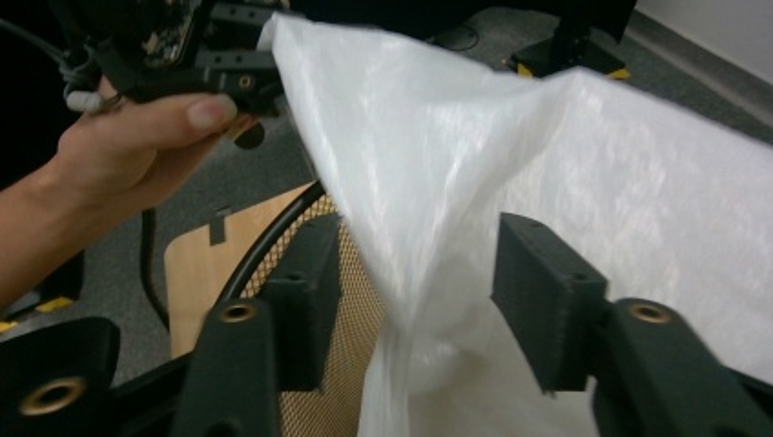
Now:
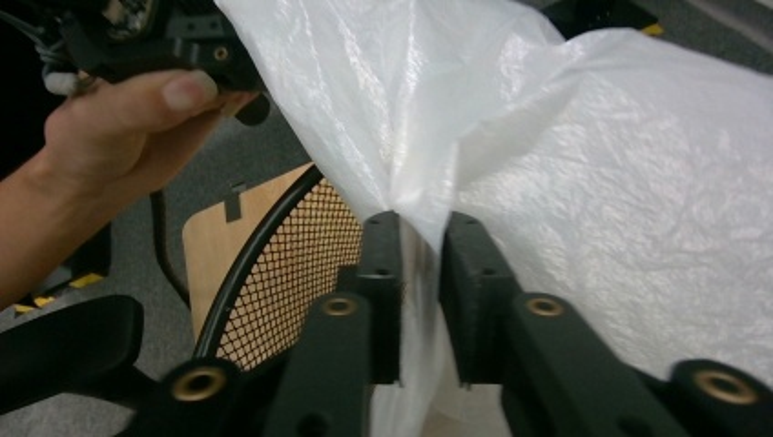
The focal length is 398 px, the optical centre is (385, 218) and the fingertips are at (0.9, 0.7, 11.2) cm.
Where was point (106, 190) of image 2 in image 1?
[108, 203]
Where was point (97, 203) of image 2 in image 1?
[96, 216]
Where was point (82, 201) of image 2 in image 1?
[83, 214]
